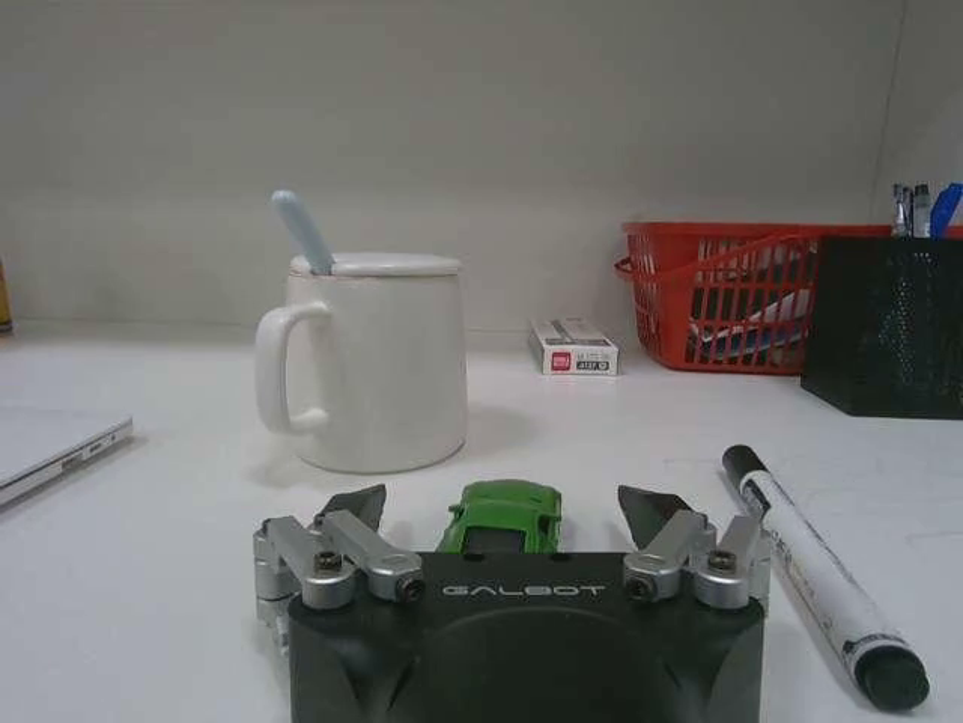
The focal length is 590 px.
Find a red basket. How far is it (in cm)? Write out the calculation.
Pixel: (724, 289)
Endpoints: (750, 372), (752, 224)
Apparent span = √((752 − 750)² + (372 − 224)²) = 148 px
Actual span ≈ 11.4 cm
Distance from the camera = focal length × actual span / apparent span = 590 × 11.4 / 148 = 45.4 cm
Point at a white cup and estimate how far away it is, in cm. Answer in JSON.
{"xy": [358, 360], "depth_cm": 25.9}
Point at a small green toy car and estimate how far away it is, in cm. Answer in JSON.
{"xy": [503, 515], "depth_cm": 18.5}
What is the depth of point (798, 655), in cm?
16.2
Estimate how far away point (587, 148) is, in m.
0.572
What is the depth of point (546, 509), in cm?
19.5
